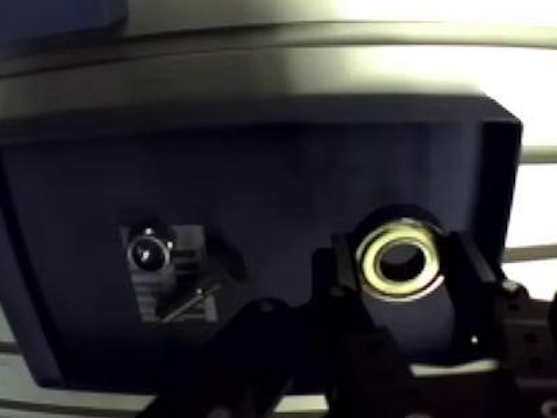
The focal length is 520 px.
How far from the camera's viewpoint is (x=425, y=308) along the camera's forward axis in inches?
8.97

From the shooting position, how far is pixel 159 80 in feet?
0.61

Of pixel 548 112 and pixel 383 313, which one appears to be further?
pixel 383 313

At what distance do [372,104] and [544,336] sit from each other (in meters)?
0.10

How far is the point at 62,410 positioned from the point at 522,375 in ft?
0.91

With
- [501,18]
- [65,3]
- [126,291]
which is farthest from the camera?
[126,291]

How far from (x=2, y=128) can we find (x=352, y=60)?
0.450 ft

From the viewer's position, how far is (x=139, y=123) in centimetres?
17.2

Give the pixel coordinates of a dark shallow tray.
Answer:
(242, 159)

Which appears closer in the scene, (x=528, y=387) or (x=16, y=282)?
(x=528, y=387)

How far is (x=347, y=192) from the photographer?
0.661 ft

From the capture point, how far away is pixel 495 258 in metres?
0.19

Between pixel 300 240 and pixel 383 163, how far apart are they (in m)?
0.05

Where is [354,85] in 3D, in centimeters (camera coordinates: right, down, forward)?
(2.8, -4.6, 18.7)

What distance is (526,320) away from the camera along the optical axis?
110 mm

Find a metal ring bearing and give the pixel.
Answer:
(371,260)

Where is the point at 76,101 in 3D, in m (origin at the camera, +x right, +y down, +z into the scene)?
(-0.081, -0.042, 0.191)

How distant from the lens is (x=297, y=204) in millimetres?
204

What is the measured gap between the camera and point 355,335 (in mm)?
110
